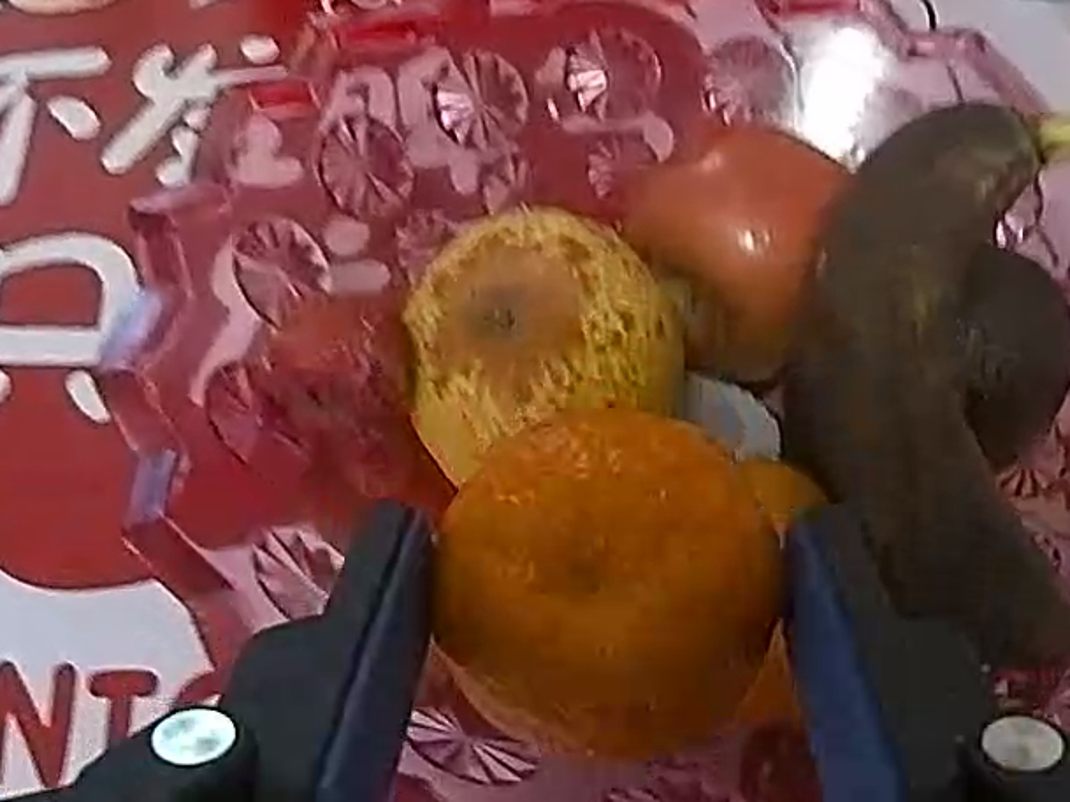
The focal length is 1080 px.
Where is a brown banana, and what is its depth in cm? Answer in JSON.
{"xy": [925, 340], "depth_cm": 21.6}
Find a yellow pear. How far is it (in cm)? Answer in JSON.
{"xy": [538, 331], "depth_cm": 23.4}
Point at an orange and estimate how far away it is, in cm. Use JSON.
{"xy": [608, 586], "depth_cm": 10.9}
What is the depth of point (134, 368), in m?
0.201
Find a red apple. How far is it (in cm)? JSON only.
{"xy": [749, 226], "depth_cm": 26.8}
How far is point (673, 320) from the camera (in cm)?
25.3
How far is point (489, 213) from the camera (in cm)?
30.8
